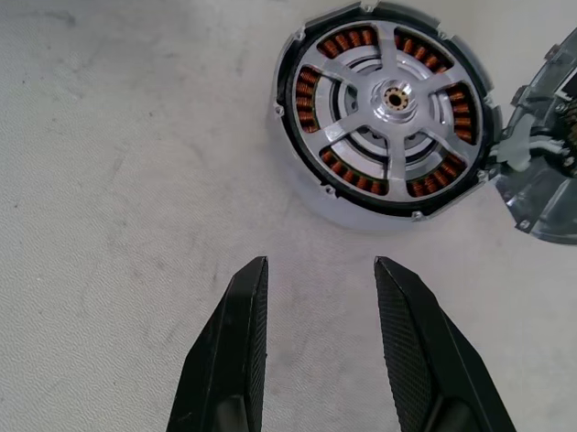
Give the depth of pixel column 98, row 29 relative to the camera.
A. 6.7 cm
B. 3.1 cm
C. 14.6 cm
C. 14.6 cm
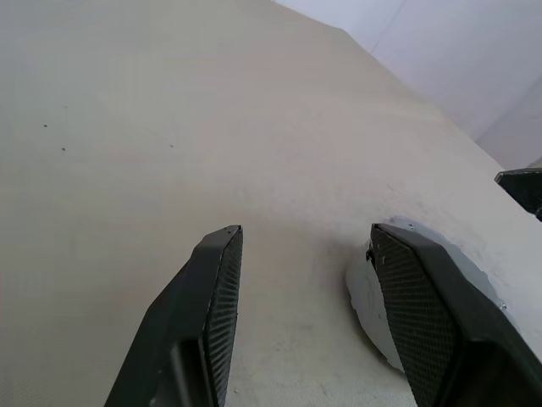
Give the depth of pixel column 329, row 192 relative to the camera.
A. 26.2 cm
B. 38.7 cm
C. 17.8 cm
A. 26.2 cm
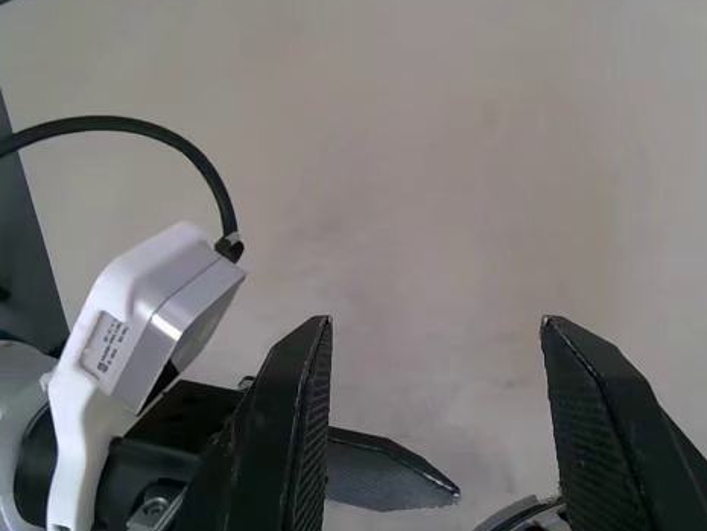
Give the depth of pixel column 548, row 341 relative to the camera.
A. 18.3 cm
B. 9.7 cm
B. 9.7 cm
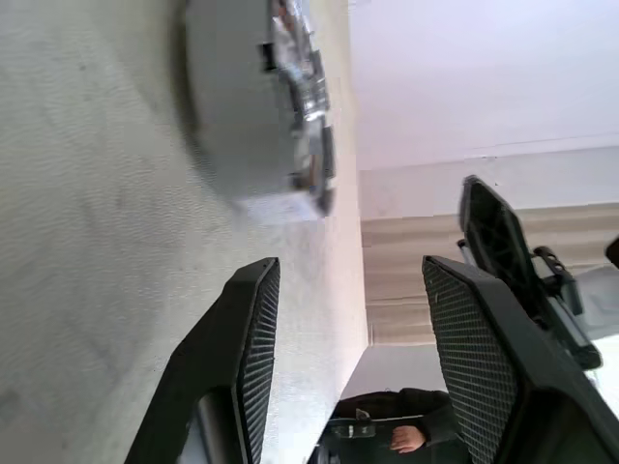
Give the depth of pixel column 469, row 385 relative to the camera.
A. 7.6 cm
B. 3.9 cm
A. 7.6 cm
